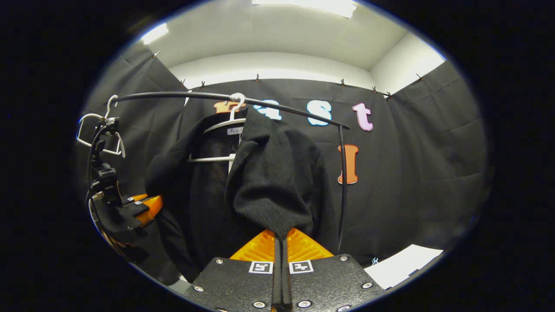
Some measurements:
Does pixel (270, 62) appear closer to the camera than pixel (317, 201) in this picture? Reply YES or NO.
NO
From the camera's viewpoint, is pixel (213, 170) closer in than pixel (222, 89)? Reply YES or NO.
YES
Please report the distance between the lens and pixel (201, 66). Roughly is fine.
1260 millimetres
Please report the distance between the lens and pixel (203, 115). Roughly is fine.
1004 millimetres
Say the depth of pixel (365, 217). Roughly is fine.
841 millimetres
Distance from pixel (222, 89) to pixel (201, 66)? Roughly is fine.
934 millimetres
